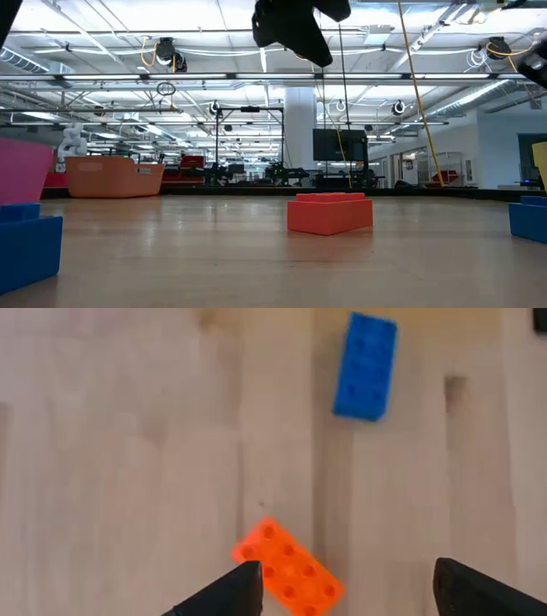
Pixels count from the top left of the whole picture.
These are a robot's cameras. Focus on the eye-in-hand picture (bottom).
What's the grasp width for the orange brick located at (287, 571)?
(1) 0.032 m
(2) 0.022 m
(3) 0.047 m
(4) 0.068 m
1
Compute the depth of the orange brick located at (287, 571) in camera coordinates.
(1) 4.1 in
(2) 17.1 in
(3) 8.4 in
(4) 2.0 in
3
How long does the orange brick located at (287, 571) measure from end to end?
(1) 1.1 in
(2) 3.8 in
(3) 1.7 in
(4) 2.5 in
4
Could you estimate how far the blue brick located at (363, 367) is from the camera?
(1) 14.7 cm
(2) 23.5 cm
2
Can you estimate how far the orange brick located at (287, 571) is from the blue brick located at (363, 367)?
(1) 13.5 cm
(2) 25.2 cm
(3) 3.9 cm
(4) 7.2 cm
1
